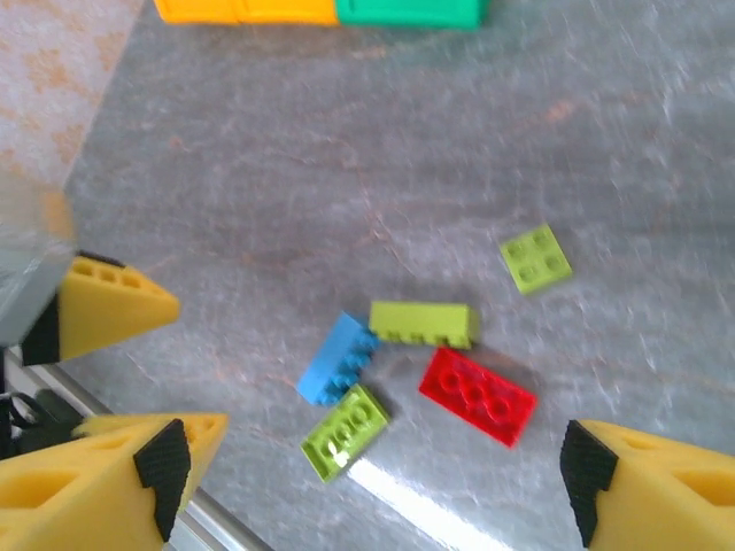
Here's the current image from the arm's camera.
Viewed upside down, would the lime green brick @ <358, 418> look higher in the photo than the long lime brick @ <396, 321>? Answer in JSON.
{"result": "yes"}
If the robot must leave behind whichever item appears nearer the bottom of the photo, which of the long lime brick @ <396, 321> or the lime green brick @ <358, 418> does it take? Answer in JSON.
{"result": "the long lime brick"}
